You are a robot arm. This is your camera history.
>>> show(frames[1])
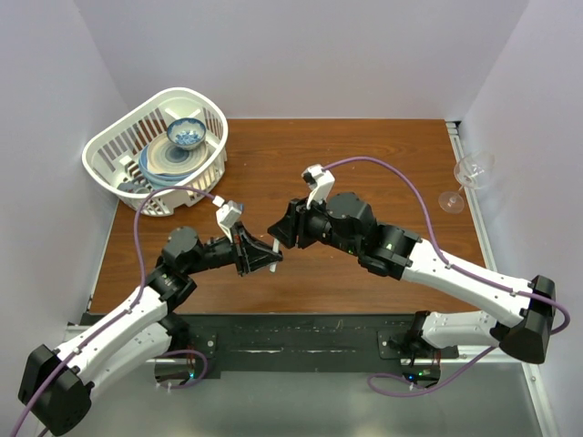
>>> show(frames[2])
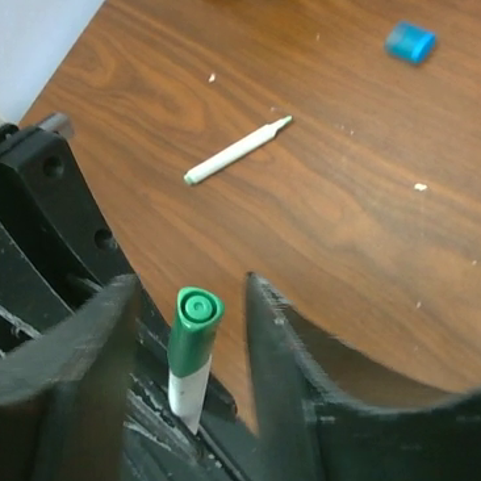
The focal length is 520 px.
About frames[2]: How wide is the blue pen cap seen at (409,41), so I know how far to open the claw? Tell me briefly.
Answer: 0.037 m, roughly.
